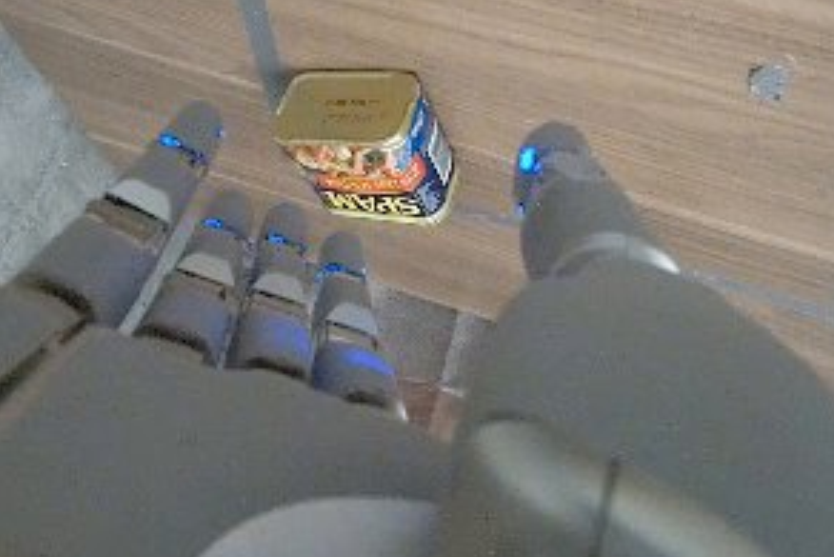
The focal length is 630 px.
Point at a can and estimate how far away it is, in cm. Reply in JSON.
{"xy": [358, 132], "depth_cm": 35.6}
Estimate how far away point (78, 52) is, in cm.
47.3
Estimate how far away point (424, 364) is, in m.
0.708
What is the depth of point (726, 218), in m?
0.399
